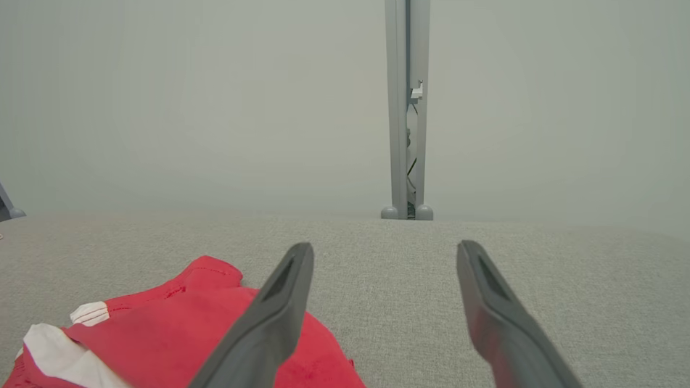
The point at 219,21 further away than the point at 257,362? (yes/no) Yes
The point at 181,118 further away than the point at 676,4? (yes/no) Yes
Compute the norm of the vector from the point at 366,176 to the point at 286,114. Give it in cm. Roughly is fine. It's about 20cm.
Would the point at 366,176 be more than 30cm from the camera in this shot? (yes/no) Yes
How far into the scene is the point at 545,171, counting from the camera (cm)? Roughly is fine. Roughly 69cm from the viewpoint.
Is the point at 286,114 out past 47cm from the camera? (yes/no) Yes
